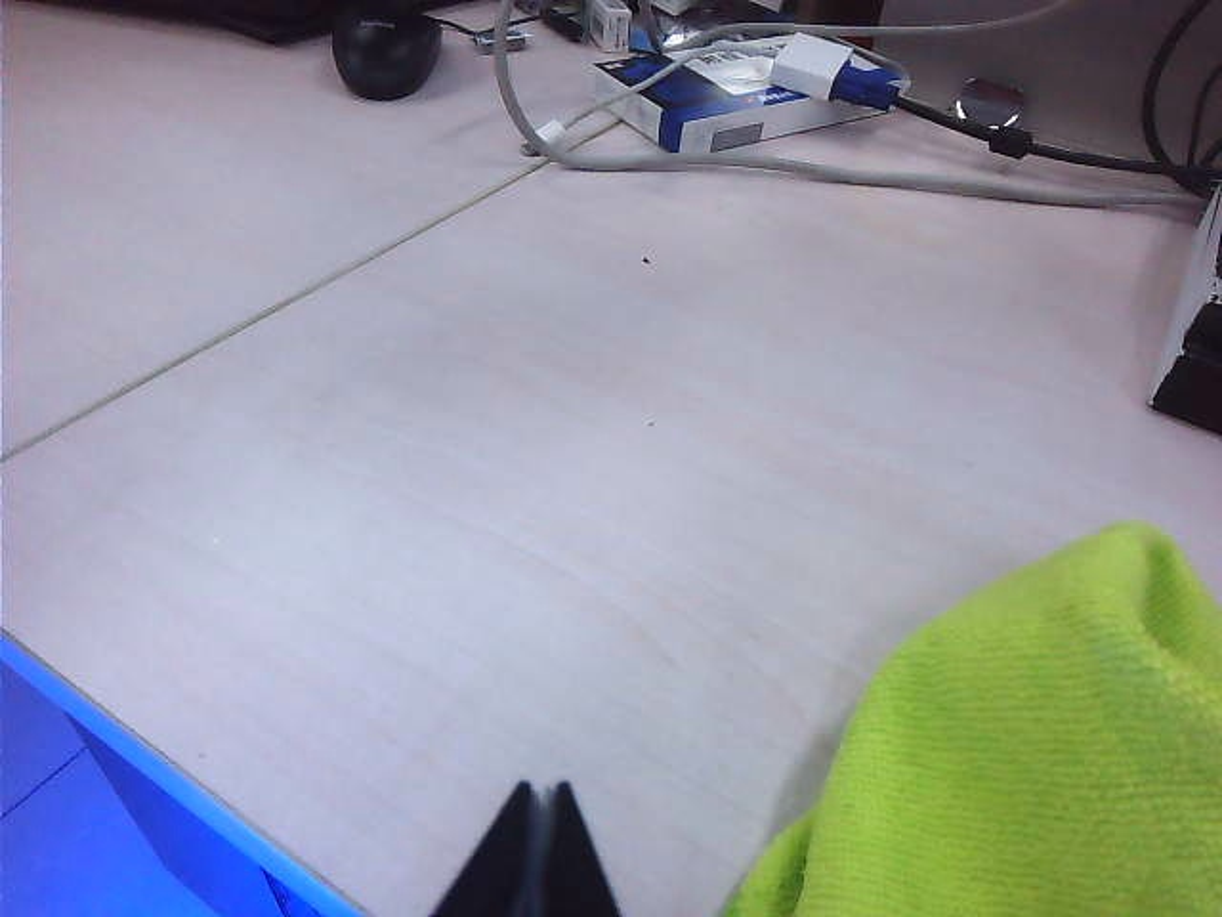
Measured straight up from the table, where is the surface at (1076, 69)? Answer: Relative to the table, the height of the surface at (1076, 69) is 0.047 meters.
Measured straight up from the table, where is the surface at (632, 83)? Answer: Measured up from the table, the surface at (632, 83) is at 0.023 meters.
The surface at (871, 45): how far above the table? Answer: Relative to the table, the height of the surface at (871, 45) is 0.028 meters.
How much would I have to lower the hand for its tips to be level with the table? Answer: To bring its tips level with the table, the hand must descend 0.114 meters.
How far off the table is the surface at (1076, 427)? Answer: Relative to the table, the height of the surface at (1076, 427) is 0.000 meters.
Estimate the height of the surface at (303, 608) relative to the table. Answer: The surface at (303, 608) is 0.000 meters above the table.
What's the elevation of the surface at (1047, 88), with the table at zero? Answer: Measured up from the table, the surface at (1047, 88) is at 0.032 meters.
